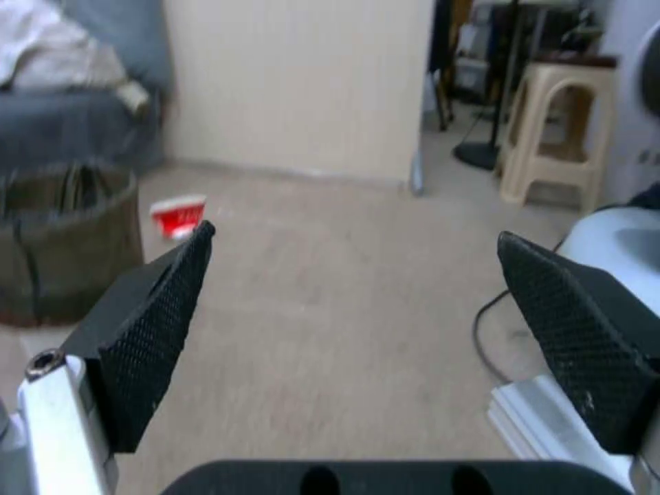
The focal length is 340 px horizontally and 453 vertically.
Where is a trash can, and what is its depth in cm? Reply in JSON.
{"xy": [65, 241], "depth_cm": 51.8}
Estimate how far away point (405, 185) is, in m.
1.539
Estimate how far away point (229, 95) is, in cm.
152.6
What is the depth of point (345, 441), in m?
0.556
